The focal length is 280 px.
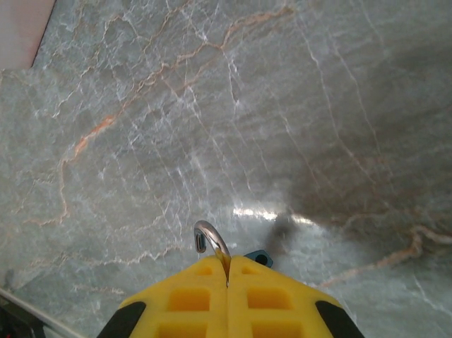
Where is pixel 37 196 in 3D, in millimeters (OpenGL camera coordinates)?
(-164, -26, -235)

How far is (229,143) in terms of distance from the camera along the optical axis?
0.121 meters

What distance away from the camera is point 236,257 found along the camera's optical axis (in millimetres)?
88

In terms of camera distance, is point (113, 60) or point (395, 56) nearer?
point (395, 56)

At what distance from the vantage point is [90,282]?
22.1 centimetres

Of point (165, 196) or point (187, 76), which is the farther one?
point (165, 196)

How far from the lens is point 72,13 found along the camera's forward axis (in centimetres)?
15.4

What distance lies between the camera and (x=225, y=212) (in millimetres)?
131

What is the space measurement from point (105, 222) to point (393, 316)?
170 millimetres

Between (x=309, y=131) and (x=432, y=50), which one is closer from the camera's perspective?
(x=432, y=50)

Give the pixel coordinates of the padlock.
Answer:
(259, 258)

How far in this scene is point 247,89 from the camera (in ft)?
0.361

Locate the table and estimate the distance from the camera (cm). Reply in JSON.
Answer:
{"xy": [213, 106], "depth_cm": 12.0}

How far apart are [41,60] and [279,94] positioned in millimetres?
169

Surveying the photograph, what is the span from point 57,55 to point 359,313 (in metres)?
0.213

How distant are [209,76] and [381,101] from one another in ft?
0.219

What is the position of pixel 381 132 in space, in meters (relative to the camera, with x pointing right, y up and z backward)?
(0.049, 0.011, -0.089)

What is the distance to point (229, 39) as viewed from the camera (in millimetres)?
109

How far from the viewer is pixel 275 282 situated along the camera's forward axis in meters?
0.073
